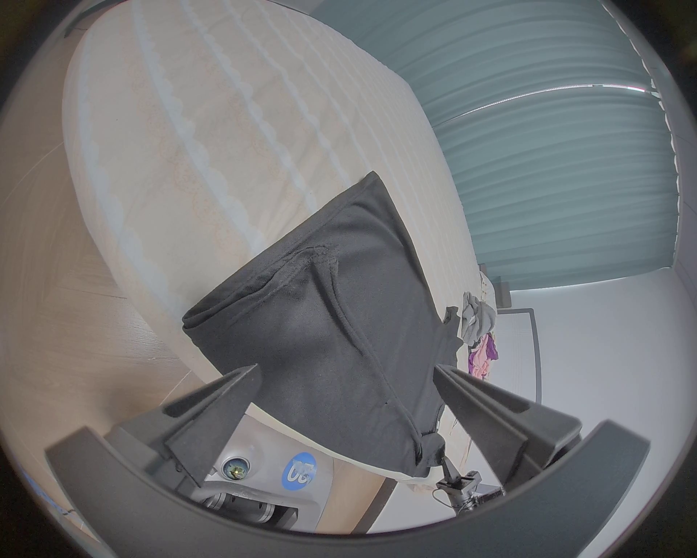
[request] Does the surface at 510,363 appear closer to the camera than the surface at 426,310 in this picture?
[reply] nope
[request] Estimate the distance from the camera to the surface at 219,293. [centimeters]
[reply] about 11.2cm
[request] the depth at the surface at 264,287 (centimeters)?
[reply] about 13.6cm
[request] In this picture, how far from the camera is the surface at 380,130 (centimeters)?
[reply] about 32.0cm
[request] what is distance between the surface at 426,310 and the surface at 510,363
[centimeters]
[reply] about 144.4cm
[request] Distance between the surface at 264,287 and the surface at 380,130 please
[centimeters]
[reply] about 38.4cm
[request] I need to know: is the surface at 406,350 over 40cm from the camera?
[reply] nope
